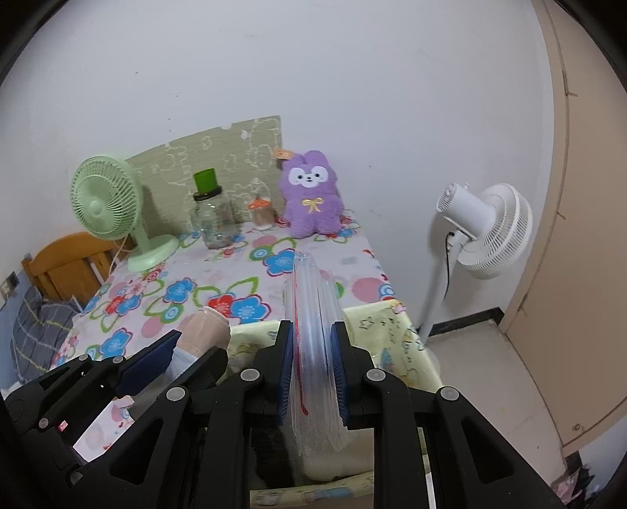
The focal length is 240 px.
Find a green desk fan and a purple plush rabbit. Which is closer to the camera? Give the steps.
Green desk fan: pixel (114, 191), depth ≈ 36.2 cm
Purple plush rabbit: pixel (314, 207), depth ≈ 51.5 cm
Comparison: 36.2 < 51.5
Answer: green desk fan
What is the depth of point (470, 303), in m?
1.00
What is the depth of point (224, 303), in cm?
38.7
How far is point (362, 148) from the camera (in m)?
0.58
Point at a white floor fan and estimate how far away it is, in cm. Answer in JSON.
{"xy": [493, 223], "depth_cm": 48.9}
